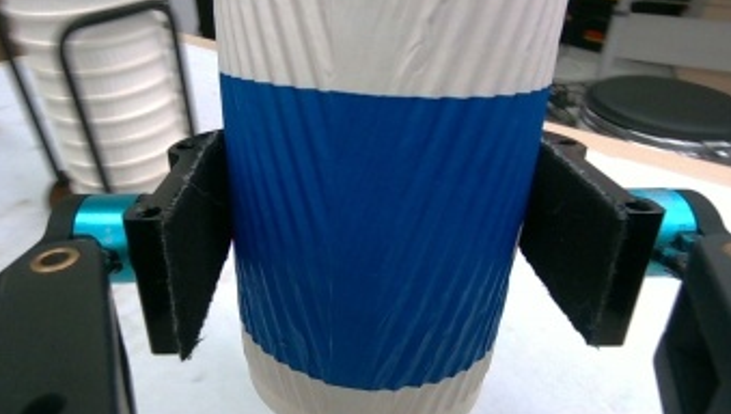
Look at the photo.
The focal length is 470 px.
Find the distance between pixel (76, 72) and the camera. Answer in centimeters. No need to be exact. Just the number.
23
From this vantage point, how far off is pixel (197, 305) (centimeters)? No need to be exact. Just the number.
8
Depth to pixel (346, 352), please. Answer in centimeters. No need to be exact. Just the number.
8
